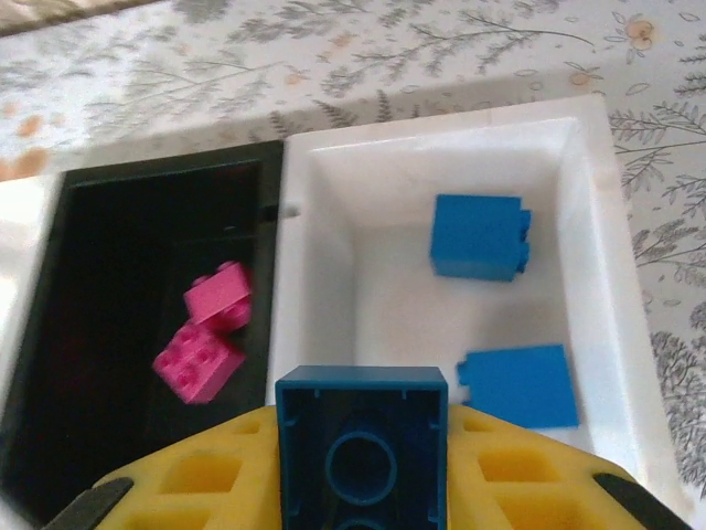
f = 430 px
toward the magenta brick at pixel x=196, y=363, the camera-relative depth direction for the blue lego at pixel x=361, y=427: farther
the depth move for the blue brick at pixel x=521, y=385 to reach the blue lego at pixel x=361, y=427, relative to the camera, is closer
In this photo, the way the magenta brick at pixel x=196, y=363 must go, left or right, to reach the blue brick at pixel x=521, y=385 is right.
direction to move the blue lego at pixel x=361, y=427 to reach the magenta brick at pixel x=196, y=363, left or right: left
